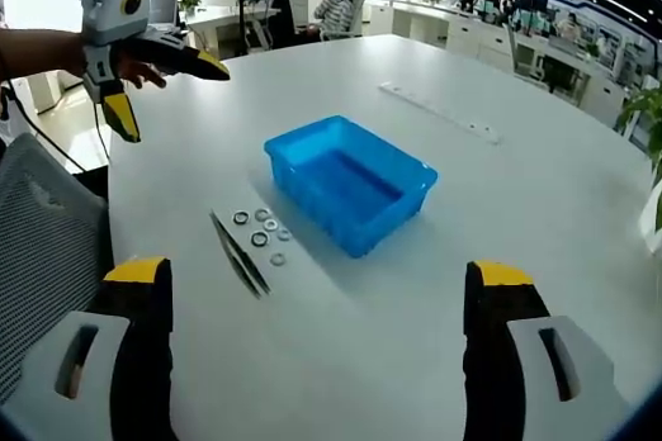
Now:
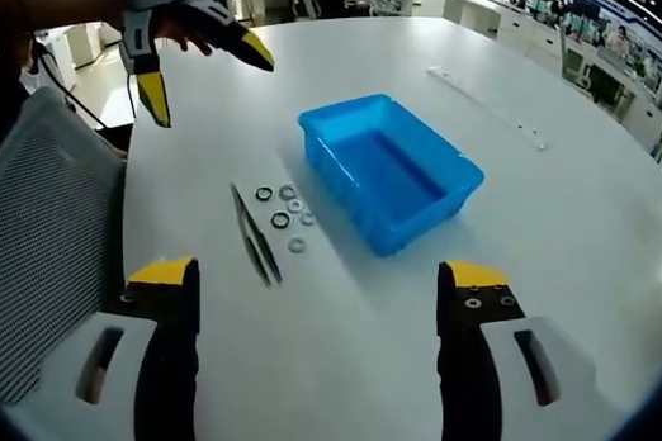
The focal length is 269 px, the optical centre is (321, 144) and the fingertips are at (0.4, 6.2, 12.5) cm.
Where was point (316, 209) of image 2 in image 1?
[290, 226]
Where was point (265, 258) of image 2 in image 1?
[251, 273]
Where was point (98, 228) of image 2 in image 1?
[89, 268]
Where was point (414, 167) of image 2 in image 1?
[373, 177]
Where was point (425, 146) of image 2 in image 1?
[382, 157]
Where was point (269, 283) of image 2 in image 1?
[259, 295]
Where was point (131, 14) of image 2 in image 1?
[92, 49]
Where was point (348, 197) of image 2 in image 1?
[317, 210]
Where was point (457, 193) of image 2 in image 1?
[414, 192]
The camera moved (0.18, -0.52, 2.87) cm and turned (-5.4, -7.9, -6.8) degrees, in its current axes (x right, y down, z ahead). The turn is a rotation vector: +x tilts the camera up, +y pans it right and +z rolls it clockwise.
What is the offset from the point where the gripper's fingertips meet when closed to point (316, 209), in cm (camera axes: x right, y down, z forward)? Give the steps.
Match in image 1: (290, 226)
Lens distortion: too large to triangulate
Depth by eye ≈ 25.2 cm
Right of the camera ≈ -0.5 cm
Down from the camera ≈ 6.3 cm
From the fingertips = (right, down, depth) - fingertips = (-0.5, 6.3, 25.2) - (0.4, 6.2, 12.5) = (-0.9, 0.1, 12.7) cm
Between the fingers? no
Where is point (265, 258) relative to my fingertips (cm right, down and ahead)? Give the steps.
Match in image 1: (251, 273)
Lens distortion: too large to triangulate
Depth by eye ≈ 20.8 cm
Right of the camera ≈ -4.7 cm
Down from the camera ≈ 9.7 cm
From the fingertips = (right, down, depth) - fingertips = (-4.7, 9.7, 20.8) - (0.4, 6.2, 12.5) = (-5.1, 3.5, 8.3) cm
Between the fingers? no
